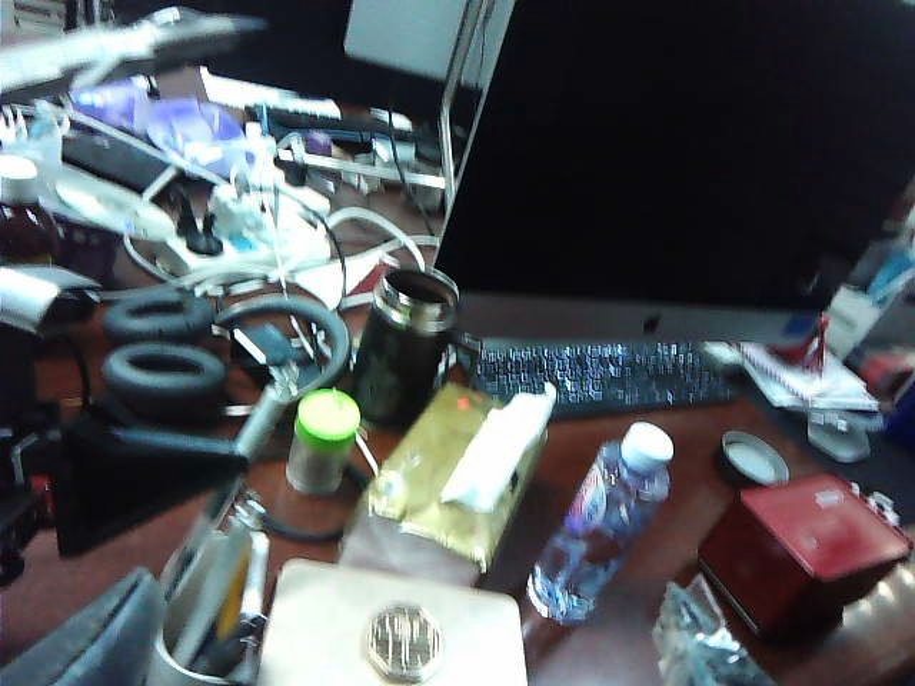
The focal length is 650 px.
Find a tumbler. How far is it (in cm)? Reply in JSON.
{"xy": [403, 345], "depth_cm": 60.2}
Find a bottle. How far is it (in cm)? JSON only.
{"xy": [602, 522], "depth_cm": 48.0}
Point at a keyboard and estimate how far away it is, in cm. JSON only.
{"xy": [602, 373], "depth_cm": 87.4}
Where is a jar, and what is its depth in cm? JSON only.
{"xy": [320, 442], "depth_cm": 52.4}
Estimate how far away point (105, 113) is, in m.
0.935
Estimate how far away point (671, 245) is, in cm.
74.7
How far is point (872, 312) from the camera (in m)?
1.094
